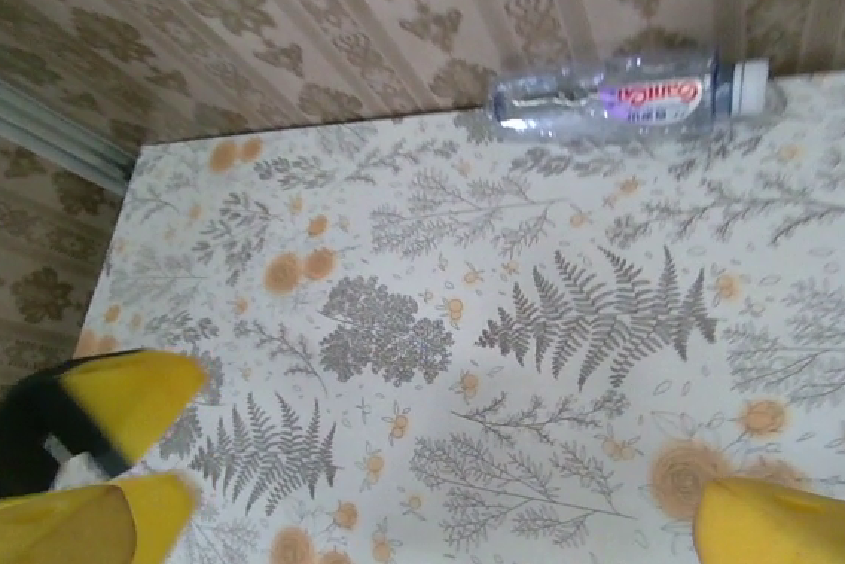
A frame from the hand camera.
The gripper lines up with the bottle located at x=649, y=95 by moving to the right.
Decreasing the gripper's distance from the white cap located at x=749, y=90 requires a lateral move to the right.
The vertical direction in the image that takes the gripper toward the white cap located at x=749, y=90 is up.
